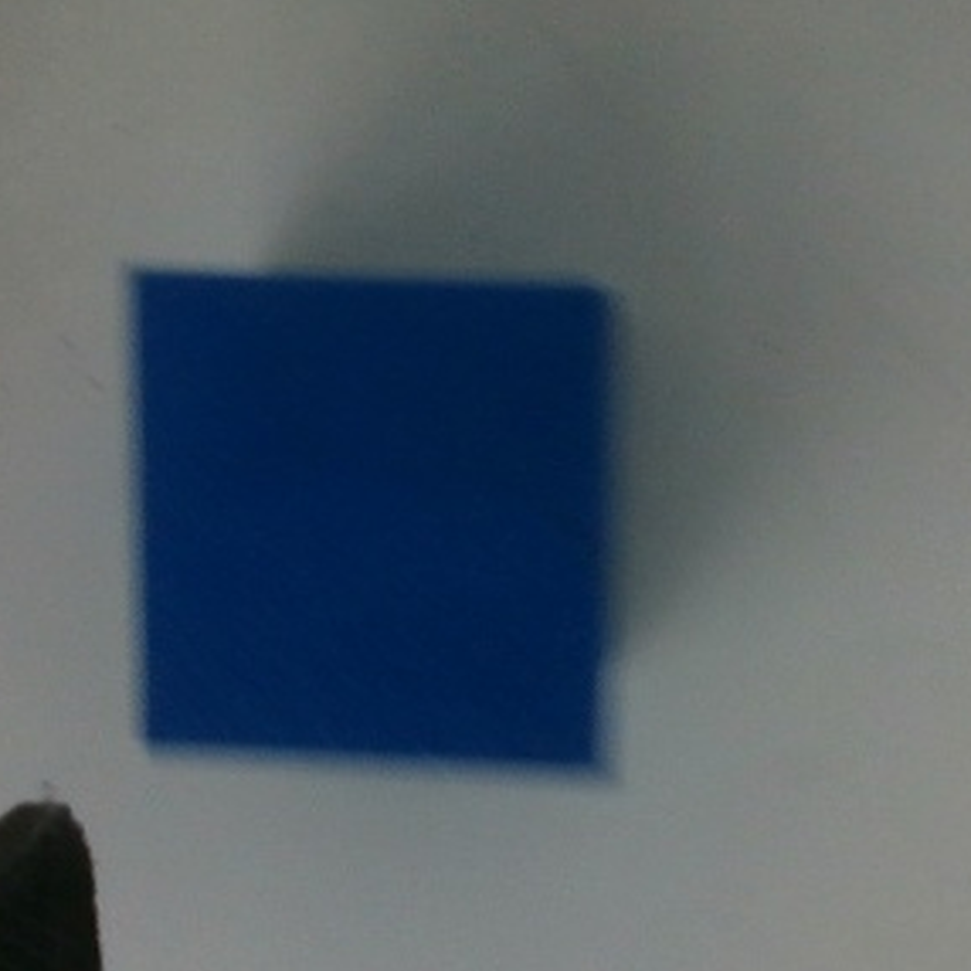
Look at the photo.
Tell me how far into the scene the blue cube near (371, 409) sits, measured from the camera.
roughly 16.1 centimeters
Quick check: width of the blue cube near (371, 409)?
roughly 4.9 centimeters
